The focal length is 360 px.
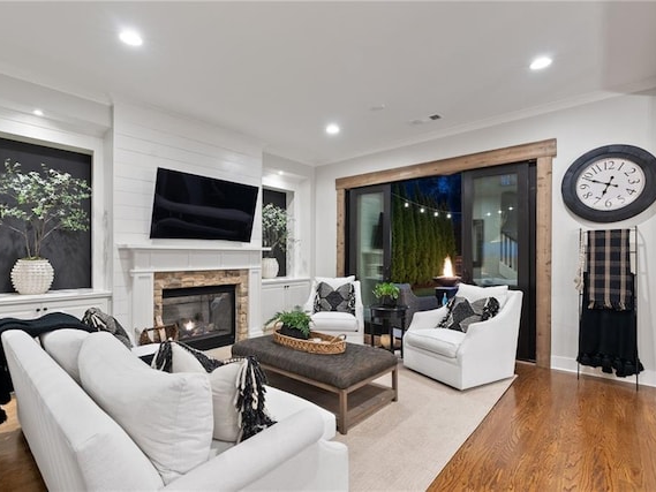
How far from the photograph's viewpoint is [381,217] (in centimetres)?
569

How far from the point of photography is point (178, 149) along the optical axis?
4.19 metres

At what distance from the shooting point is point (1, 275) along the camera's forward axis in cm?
330

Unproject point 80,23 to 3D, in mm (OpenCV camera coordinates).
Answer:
(-1739, -1558, 2490)

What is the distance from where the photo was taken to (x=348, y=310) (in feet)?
15.8

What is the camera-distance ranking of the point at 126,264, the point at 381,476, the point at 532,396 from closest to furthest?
1. the point at 381,476
2. the point at 532,396
3. the point at 126,264

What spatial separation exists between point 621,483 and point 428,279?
5.44 metres

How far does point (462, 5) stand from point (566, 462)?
2.90 meters

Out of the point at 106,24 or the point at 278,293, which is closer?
the point at 106,24

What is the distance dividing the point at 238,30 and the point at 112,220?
232 centimetres

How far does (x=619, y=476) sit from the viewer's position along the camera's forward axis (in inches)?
81.3

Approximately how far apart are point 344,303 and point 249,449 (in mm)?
3715

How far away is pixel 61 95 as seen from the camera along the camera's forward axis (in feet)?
11.1

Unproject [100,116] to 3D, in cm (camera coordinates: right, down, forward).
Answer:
(-232, -131, 363)

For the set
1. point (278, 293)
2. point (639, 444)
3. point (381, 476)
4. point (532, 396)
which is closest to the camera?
point (381, 476)

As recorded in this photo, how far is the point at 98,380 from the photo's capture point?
1.30m

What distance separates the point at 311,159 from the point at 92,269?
143 inches

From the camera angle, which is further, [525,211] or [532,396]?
[525,211]

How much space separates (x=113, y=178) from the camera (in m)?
3.68

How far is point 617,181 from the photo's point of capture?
3.62 metres

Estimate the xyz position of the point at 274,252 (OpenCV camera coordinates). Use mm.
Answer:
(-882, 116, 5975)

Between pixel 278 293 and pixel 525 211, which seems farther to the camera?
pixel 278 293

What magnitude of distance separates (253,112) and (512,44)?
259cm
